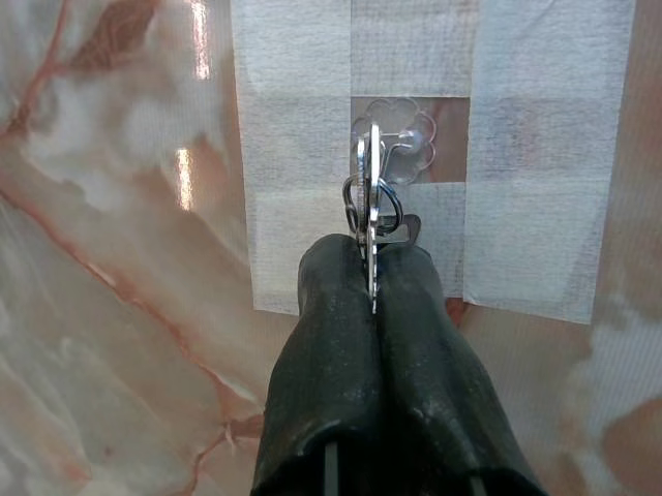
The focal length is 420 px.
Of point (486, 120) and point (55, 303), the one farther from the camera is point (55, 303).
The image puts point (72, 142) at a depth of 145mm.
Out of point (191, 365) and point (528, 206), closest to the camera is point (528, 206).
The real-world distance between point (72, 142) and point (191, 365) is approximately 92mm.
